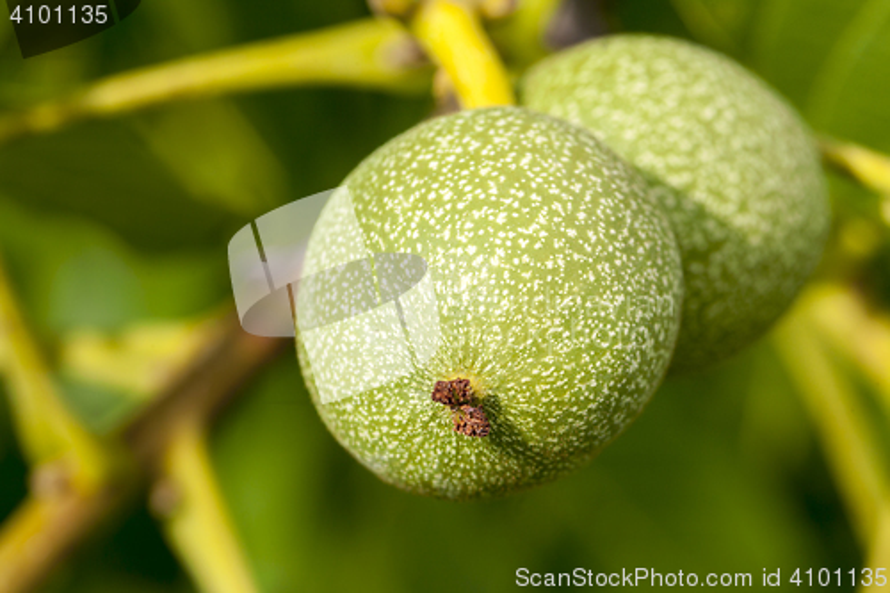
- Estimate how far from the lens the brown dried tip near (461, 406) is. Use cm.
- approximately 14.4 cm
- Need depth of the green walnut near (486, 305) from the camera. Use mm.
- approximately 143 mm
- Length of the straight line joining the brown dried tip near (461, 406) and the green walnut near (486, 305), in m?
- approximately 0.011 m
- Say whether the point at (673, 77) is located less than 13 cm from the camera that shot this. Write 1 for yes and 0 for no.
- 0
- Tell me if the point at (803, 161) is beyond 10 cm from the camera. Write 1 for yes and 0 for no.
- 1
